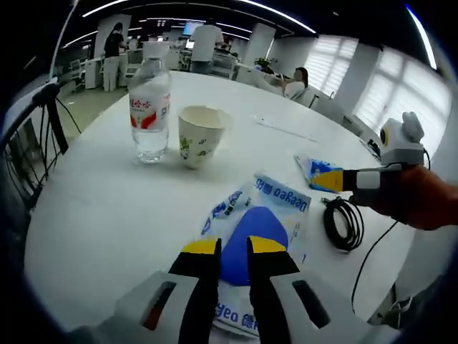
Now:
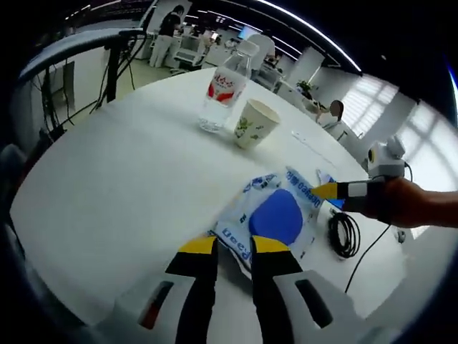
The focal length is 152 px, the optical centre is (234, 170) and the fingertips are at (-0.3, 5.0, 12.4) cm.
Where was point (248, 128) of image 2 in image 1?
[190, 146]
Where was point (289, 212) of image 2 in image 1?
[269, 232]
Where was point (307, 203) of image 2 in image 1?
[290, 210]
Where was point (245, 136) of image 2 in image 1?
[191, 156]
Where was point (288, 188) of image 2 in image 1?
[262, 202]
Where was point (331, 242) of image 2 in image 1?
[328, 237]
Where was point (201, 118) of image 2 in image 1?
[139, 151]
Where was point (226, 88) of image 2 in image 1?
[144, 111]
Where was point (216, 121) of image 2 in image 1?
[155, 148]
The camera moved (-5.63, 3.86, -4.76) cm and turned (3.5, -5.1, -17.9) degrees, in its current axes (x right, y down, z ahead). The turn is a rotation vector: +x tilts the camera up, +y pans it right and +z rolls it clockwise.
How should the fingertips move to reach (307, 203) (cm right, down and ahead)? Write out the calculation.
Same point in image 1: (290, 210)
Lens distortion: small
Without the rotation = (290, 210) rotated by (-3.5, 5.1, 17.9) degrees = (290, 240)
Disparity in y = 240 - 203 = 37 px
Pixels from centre = 240 - 170 = 70 px
Depth = (focal length * move down - pixels from centre * move ahead) / disparity = (152 * 3.86 - 70 * (-4.76)) / 37 = (586.72 - (-333.2)) / 37 = 919.92 / 37 = 24.9 cm
Right of the camera ≈ 13.3 cm
Down from the camera ≈ 5.9 cm
From the fingertips = (right, down, depth) - fingertips = (13.3, 5.9, 24.9) - (-0.3, 5.0, 12.4) = (13.6, 0.9, 12.5) cm
Is that point where the fingertips would close? no
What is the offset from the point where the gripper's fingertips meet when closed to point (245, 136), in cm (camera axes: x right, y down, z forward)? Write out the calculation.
Same point in image 1: (191, 156)
Lens distortion: small
Without the rotation = (191, 156) rotated by (-3.5, 5.1, 17.9) degrees = (210, 155)
Disparity in x = 210 - 245 = -35 px
Pixels from centre = 210 - 234 = -24 px
Depth = (focal length * move right - pixels from centre * move ahead) / disparity = (152 * (-5.63) - (-24) * (-4.76)) / (-35) = (-855.76 - 114.24) / (-35) = -970 / (-35) = 27.7 cm
Right of the camera ≈ 2.0 cm
Down from the camera ≈ -6.4 cm
From the fingertips = (right, down, depth) - fingertips = (2.0, -6.4, 27.7) - (-0.3, 5.0, 12.4) = (2.3, -11.4, 15.3) cm
Is that point where the fingertips would close? no
